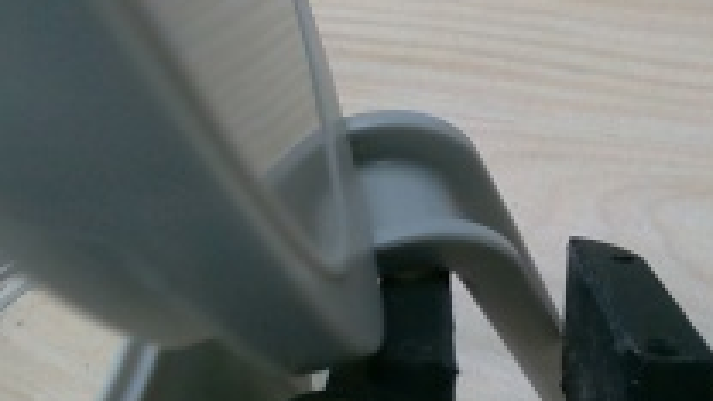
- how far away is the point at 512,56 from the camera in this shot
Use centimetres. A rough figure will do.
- 23 centimeters
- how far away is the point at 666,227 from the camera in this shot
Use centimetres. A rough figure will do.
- 17 centimeters
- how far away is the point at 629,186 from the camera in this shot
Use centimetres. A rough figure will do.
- 19 centimeters
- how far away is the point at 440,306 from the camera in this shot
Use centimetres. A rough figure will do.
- 9 centimeters
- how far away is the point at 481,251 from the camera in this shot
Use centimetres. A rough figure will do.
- 10 centimeters
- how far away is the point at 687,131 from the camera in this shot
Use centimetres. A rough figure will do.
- 19 centimeters
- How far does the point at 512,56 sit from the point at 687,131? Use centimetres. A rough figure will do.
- 6 centimeters
